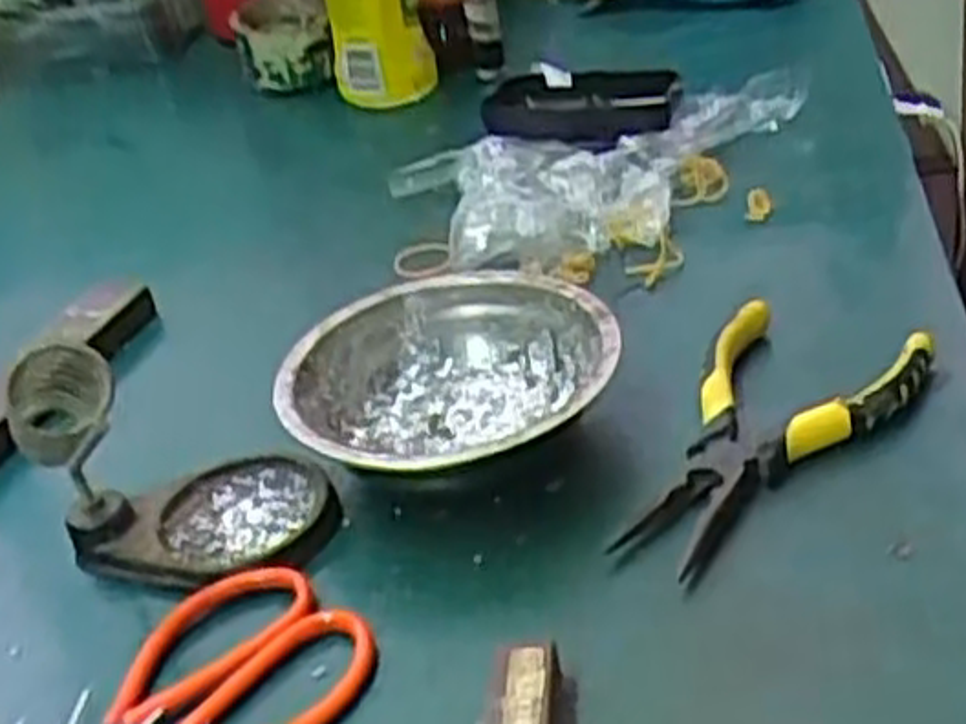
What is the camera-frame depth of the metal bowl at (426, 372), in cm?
48.9
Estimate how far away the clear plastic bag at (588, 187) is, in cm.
60.6
